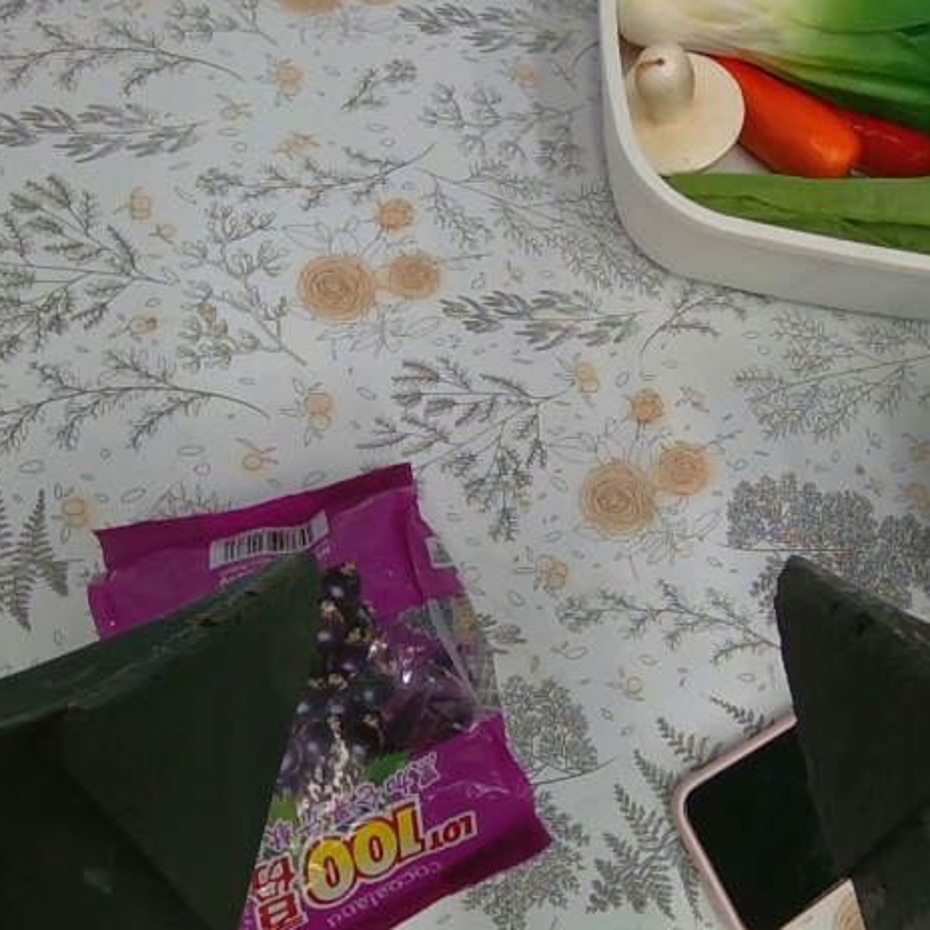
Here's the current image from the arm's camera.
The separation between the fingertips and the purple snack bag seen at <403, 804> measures sixteen centimetres.
